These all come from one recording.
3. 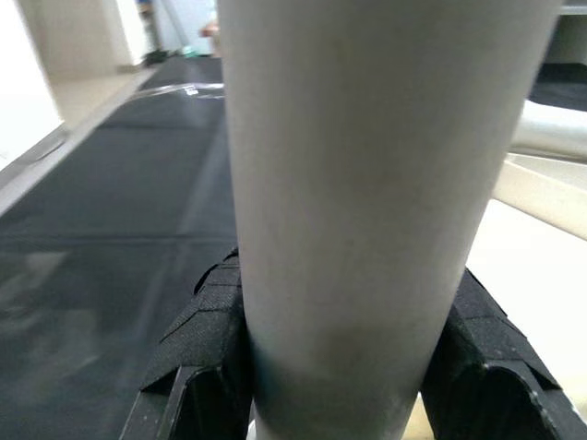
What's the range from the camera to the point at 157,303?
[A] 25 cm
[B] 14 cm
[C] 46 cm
[A] 25 cm
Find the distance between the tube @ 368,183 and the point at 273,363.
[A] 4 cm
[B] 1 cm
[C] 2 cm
[A] 4 cm
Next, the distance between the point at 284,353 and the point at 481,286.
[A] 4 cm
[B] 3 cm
[A] 4 cm
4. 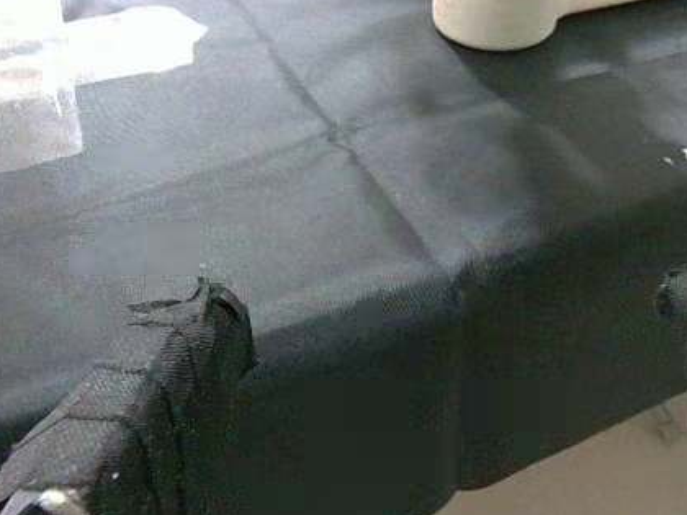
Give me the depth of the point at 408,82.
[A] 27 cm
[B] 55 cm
[A] 27 cm
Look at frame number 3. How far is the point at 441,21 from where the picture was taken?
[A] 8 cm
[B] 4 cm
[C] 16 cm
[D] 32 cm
[B] 4 cm
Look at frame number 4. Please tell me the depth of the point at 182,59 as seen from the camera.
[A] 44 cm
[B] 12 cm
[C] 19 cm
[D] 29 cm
[D] 29 cm
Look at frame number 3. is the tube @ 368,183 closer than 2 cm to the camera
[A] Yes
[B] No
[B] No
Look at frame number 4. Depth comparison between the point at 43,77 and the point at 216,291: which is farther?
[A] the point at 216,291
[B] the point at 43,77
[B] the point at 43,77
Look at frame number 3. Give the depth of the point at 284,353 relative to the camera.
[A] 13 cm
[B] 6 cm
[B] 6 cm
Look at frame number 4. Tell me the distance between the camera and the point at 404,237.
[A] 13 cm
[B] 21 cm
[B] 21 cm
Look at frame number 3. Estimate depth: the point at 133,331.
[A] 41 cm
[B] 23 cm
[B] 23 cm
